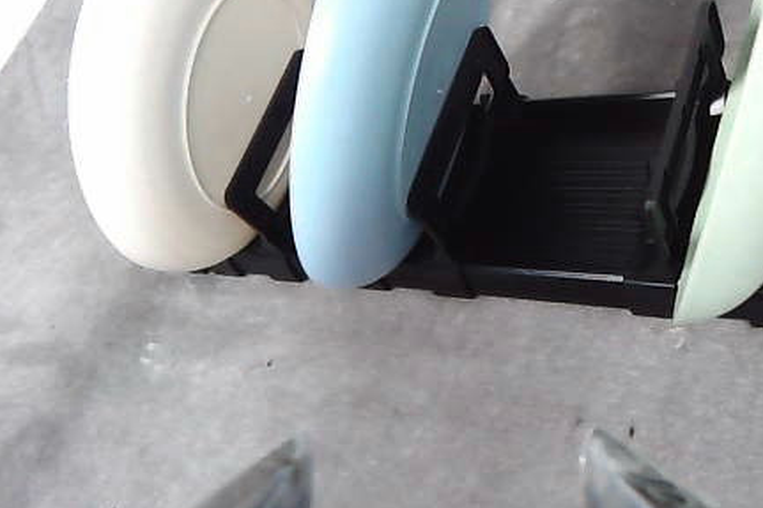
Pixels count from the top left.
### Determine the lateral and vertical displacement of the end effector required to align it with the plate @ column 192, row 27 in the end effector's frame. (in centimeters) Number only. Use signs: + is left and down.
(12.0, -5.6)

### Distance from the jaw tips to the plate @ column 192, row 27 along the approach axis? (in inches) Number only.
11.0

